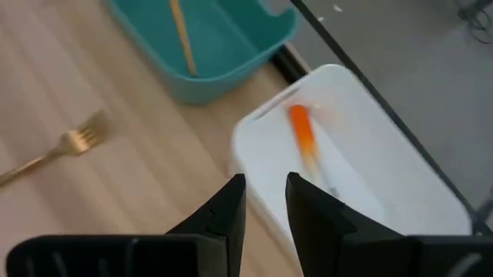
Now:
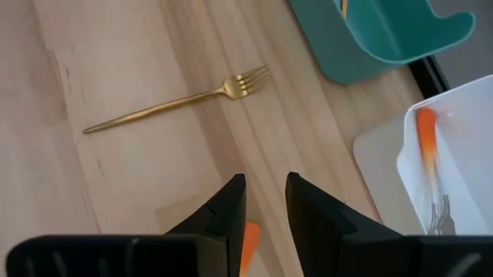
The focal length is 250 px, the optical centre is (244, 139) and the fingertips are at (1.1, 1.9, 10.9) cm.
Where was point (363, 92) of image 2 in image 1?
[227, 105]
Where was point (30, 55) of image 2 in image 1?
out of view
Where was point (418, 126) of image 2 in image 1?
[293, 124]
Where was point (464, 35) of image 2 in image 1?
[293, 28]
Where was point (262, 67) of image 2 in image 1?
[98, 115]
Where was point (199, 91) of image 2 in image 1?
[31, 159]
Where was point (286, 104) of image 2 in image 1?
[141, 143]
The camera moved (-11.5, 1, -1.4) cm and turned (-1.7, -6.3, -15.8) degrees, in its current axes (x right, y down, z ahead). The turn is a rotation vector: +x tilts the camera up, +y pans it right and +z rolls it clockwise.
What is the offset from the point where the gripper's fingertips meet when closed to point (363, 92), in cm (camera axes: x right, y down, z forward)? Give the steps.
In image 1: (227, 105)
Lens distortion: small
Corrected for the turn = (227, 105) rotated by (1.7, 6.3, 15.8) degrees = (265, 98)
Parallax in x = 265 - 363 = -98 px
Pixels from centre = 265 - 244 = 21 px
Depth = (focal length · move right - pixels from centre · move ahead) / parallax = (250 · (-11.5) - 21 · (-1.4)) / (-98) = (-2875 - (-29.4)) / (-98) = -2845.6 / (-98) = 29.0 cm
Right of the camera = (x - centre x) · depth / focal length = (363 - 244) · 29.0 / 250 = 13.8 cm
Down from the camera = (y - centre y) · depth / focal length = (92 - 139) · 29.0 / 250 = -5.5 cm
Offset = (right, down, depth) - fingertips = (13.8, -5.5, 29.0) - (1.1, 1.9, 10.9) = (12.7, -7.4, 18.1) cm
Would the fingertips close on that exact spot? no
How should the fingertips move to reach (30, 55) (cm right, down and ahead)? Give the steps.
In image 1: out of view, so can't triangulate
Depth ≈ 22.8 cm
Right of the camera ≈ -19.7 cm
Down from the camera ≈ -7.8 cm
Offset = (right, down, depth) - fingertips = (-19.7, -7.8, 22.8) - (1.1, 1.9, 10.9) = (-20.8, -9.7, 11.9) cm
Would the fingertips close on that exact spot? no
